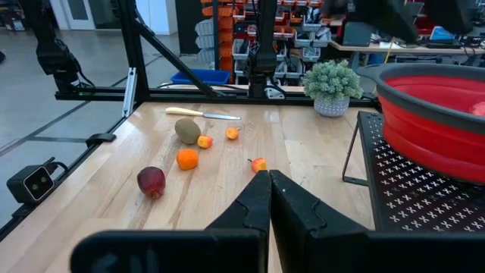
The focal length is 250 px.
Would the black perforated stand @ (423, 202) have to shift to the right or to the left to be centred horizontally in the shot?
left
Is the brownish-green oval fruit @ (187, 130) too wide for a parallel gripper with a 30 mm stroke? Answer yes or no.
Yes
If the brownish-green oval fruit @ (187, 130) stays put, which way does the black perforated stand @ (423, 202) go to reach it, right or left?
left
